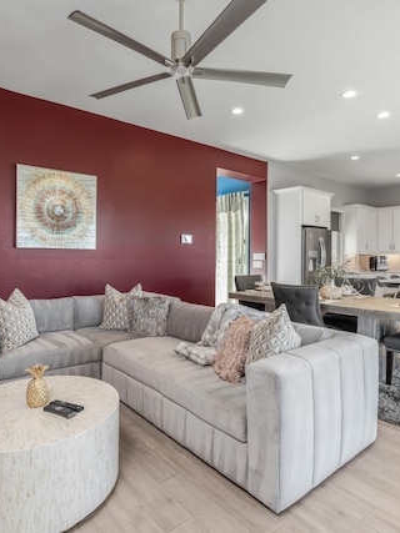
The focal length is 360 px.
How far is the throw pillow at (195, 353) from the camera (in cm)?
255.6
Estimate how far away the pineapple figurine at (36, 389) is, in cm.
182.9
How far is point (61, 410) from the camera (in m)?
1.736
